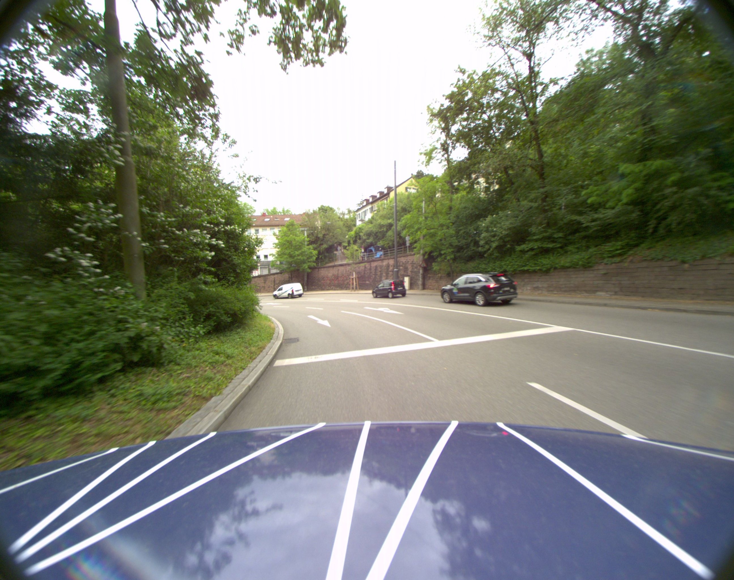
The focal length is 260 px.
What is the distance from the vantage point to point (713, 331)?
6198 mm

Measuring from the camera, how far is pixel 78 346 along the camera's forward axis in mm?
3404

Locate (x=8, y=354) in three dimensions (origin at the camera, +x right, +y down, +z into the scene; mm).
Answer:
(-3567, 613, 2554)

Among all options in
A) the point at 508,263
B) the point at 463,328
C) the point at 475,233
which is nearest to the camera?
the point at 463,328

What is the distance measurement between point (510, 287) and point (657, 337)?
18.8 ft

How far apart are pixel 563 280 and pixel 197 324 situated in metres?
17.9

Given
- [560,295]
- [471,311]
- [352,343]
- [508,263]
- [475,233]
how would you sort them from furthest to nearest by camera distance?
[475,233]
[508,263]
[560,295]
[471,311]
[352,343]

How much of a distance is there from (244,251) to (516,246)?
18.1m

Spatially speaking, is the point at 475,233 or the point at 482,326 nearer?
the point at 482,326

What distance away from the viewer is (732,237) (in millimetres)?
9531

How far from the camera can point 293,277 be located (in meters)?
39.2

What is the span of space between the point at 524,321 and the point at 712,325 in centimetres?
422

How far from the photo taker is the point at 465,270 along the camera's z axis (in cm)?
2213

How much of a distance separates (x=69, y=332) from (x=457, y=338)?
25.2 feet

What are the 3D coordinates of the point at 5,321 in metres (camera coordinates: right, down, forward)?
(-4.38, 0.34, 3.11)

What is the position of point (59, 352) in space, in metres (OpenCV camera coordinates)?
(-3.69, 0.71, 3.08)

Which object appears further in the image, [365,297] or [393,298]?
[365,297]

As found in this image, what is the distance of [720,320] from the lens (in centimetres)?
717

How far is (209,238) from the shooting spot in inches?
356

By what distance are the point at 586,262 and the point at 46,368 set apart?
18.9m

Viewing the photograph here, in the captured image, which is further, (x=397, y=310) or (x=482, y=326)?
(x=397, y=310)

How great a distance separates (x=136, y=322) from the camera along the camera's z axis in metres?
4.23

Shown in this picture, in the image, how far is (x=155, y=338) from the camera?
167 inches
